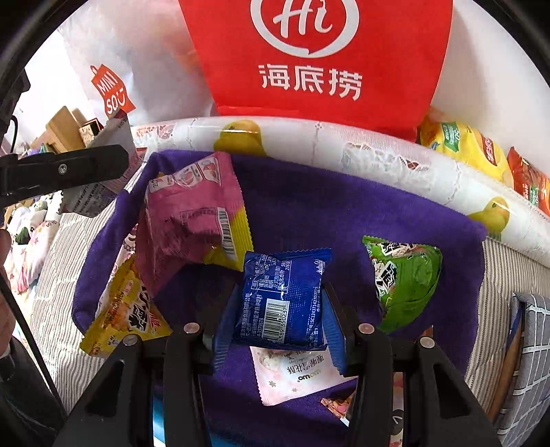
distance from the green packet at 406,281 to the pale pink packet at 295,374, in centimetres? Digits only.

8.7

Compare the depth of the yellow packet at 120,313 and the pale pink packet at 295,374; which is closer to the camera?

yellow packet

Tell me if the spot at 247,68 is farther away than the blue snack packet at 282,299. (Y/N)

Y

